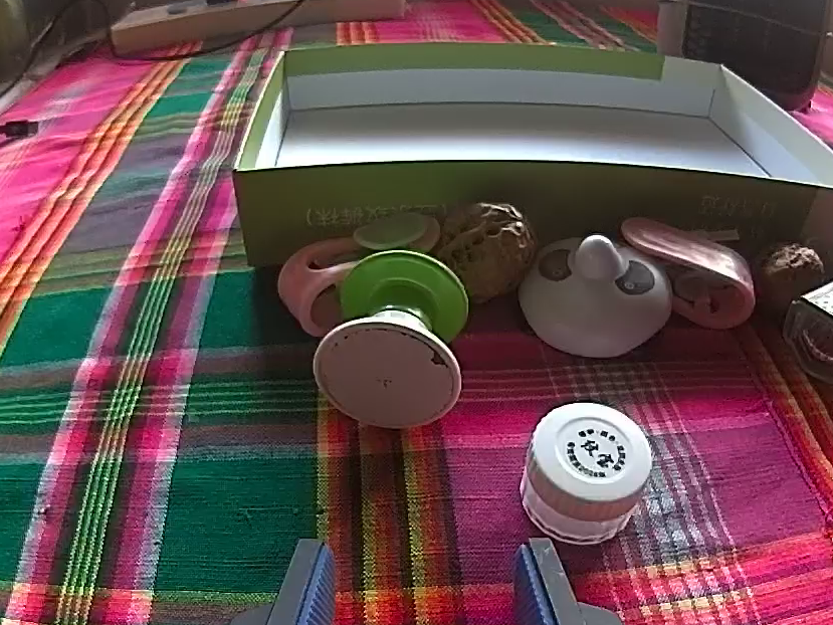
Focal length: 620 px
Q: If the photo were cut along a vertical line running between the green-and-white spool and the white jar, which piece would hold the green-and-white spool, the left or right one?
A) left
B) right
A: A
Q: In a mirror-image copy of the picture, is the white jar farther right than the green-and-white spool?
A) yes
B) no
A: B
